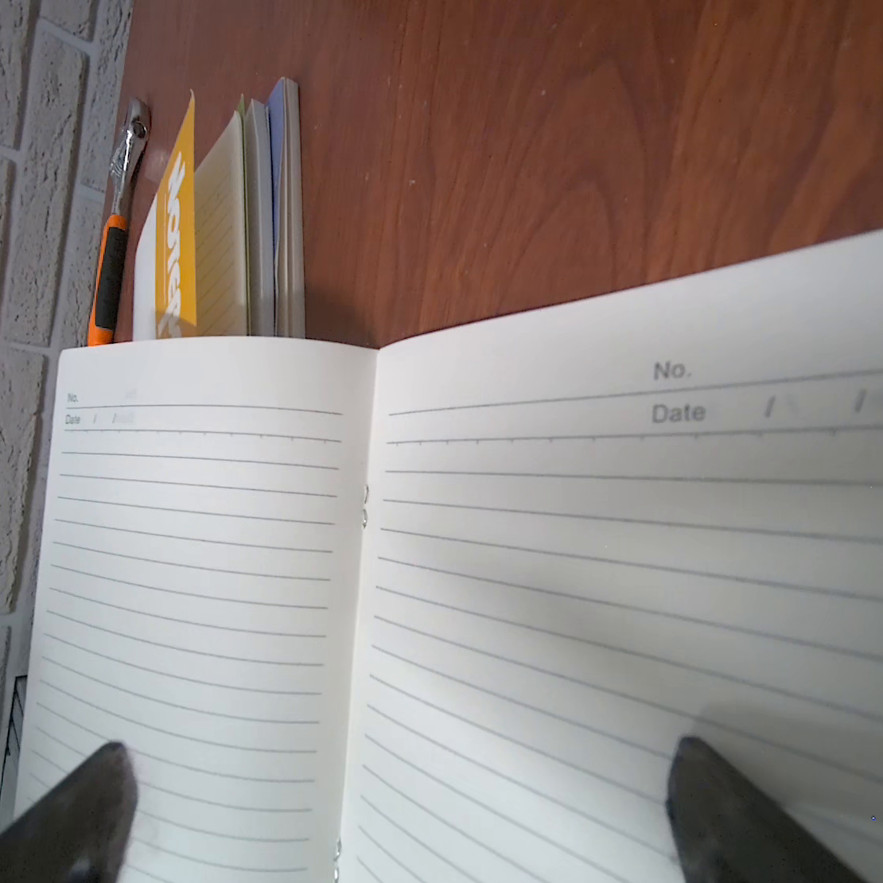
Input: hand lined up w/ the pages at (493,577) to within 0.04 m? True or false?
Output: True
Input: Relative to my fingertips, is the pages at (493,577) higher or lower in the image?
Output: The pages at (493,577) is higher in the image.
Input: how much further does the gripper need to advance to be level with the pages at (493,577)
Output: Moving straight along its axis, the tool tip reaches the level of the pages at (493,577) after 0.042 m.
